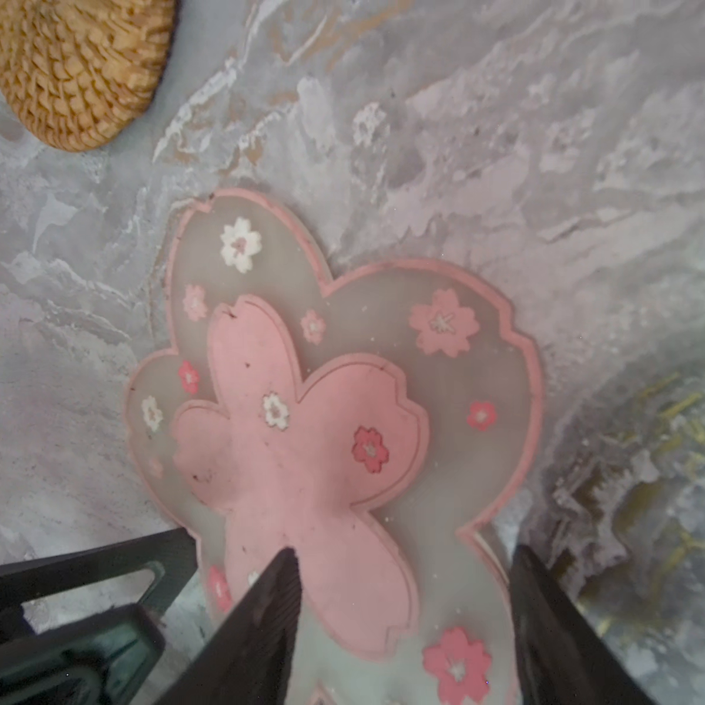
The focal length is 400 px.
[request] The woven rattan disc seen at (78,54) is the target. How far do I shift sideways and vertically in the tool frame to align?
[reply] left by 98 mm and up by 107 mm
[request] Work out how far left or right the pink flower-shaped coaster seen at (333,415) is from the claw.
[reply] left by 17 mm
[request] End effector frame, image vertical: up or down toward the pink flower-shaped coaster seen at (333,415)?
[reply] up
